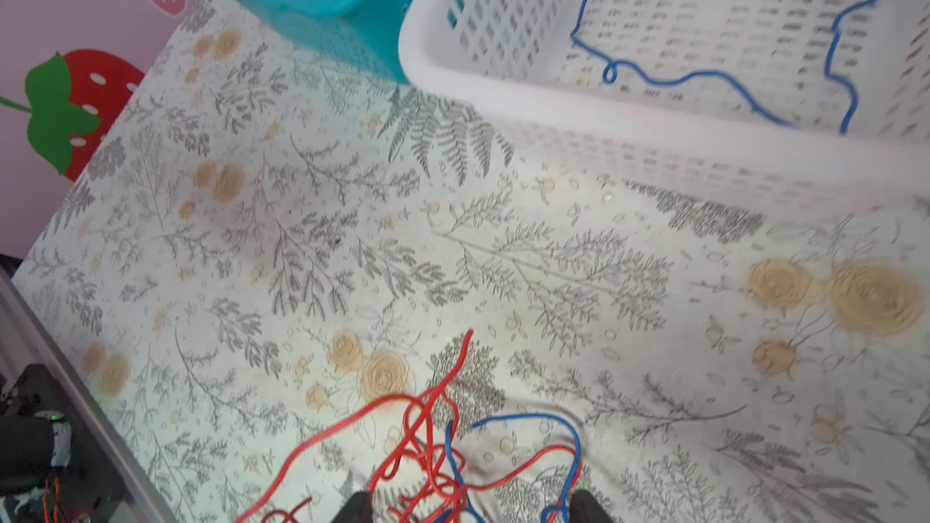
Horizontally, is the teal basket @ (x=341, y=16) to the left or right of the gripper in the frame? left
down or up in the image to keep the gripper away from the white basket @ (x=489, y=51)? down
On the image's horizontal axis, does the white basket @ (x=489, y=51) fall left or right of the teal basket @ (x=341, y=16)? right
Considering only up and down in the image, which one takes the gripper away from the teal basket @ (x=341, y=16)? down
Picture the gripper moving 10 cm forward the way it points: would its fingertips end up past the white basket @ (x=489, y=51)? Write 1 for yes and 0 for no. 0
